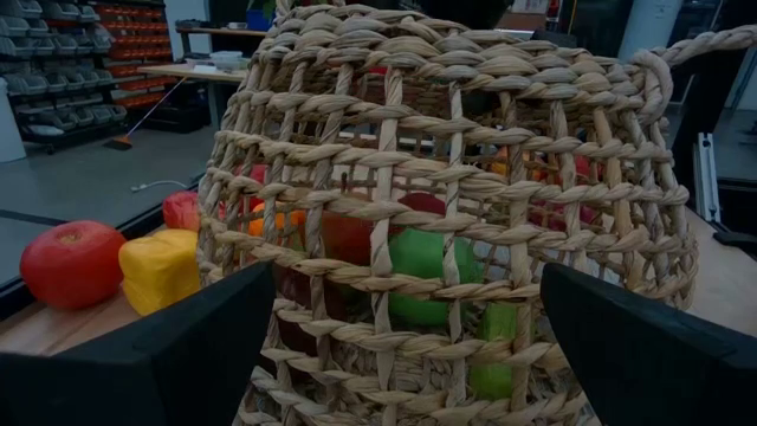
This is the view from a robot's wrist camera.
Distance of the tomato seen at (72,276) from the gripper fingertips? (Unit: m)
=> 0.344
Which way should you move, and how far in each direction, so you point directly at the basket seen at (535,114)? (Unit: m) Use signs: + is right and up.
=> +0.045, +0.043
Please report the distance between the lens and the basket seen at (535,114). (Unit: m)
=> 0.137
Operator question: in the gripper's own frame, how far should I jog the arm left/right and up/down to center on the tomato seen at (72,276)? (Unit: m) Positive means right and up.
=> -0.271, -0.101
